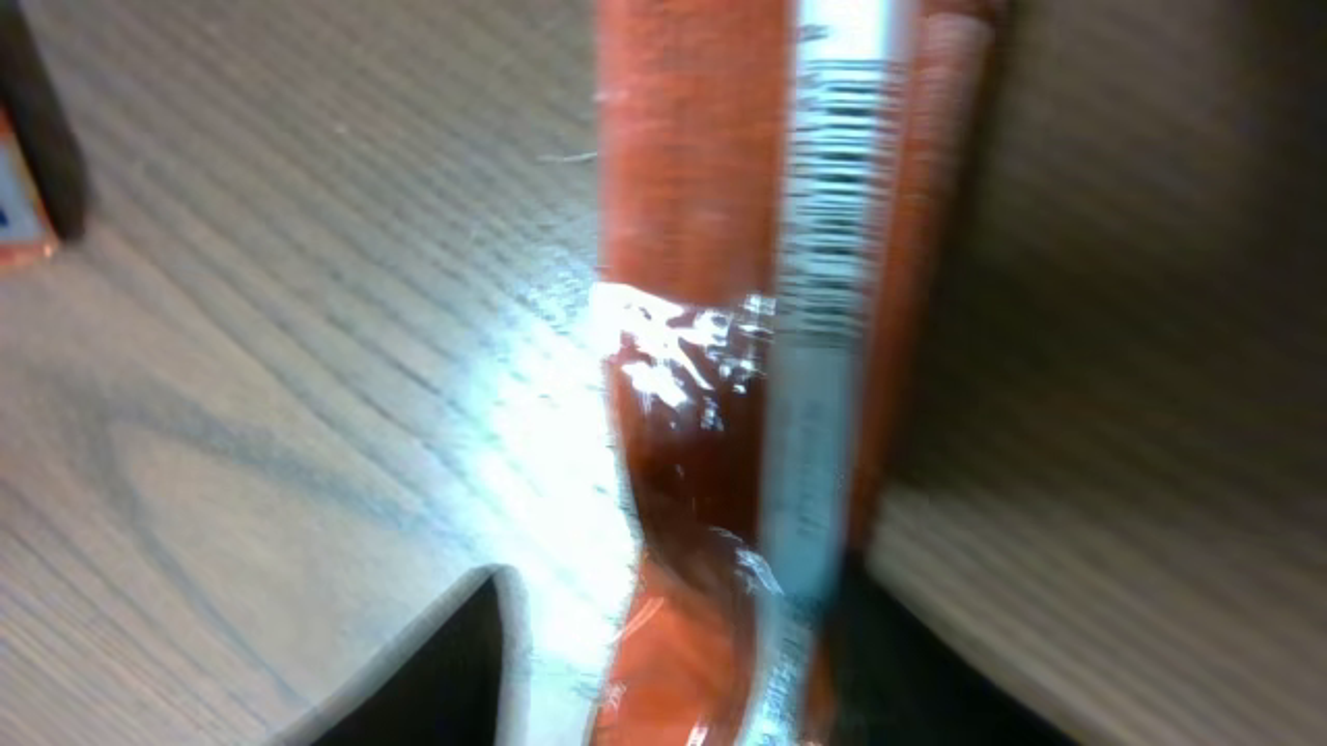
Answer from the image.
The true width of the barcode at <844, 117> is 11 mm.
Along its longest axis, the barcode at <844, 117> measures 32 mm.
